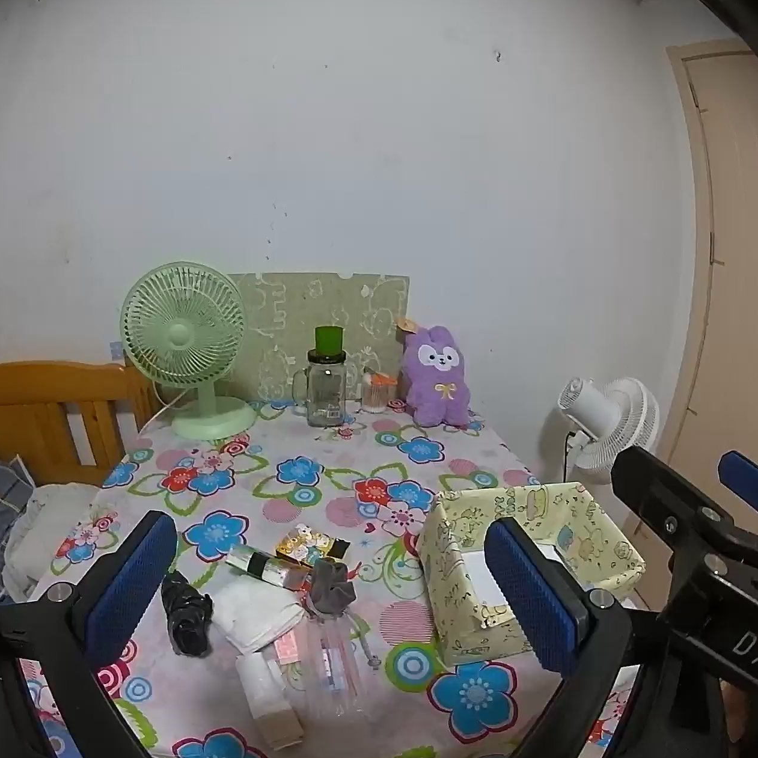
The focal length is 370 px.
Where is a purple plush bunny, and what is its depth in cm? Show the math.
Location: (434, 375)
Edges: (400, 376), (464, 375)
Apparent size = √((464 - 400)² + (376 - 375)²) = 64 px
Physical size ≈ 13.5 cm
Depth = focal length × physical size / apparent size = 370 × 13.5 / 64 = 78.0 cm
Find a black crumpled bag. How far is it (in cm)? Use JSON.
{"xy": [187, 613], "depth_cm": 26.9}
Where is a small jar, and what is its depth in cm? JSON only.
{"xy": [375, 393], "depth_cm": 76.7}
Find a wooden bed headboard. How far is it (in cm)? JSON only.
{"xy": [36, 409], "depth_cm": 76.1}
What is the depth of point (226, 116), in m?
0.58
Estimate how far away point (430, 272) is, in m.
0.75
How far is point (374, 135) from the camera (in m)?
0.62
